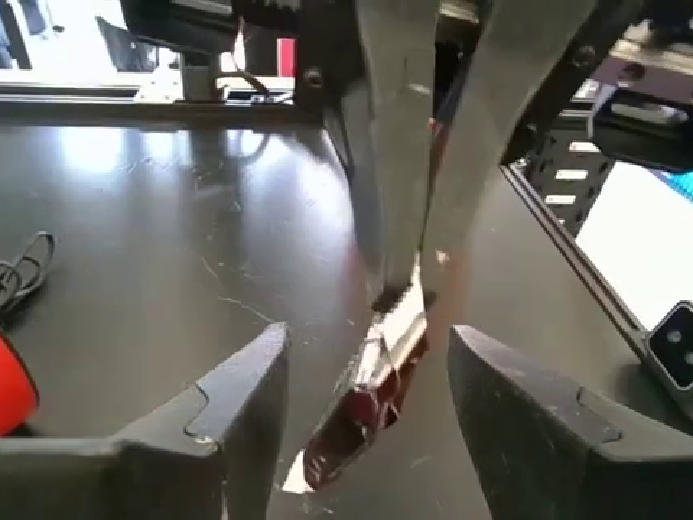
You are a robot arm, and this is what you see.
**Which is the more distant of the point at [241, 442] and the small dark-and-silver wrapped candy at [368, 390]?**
the small dark-and-silver wrapped candy at [368, 390]

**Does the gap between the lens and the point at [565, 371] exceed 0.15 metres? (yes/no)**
yes

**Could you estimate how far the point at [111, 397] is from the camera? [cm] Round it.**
27 centimetres

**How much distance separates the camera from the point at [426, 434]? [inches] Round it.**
11 inches

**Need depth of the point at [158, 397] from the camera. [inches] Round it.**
11 inches

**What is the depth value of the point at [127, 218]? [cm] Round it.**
41 centimetres

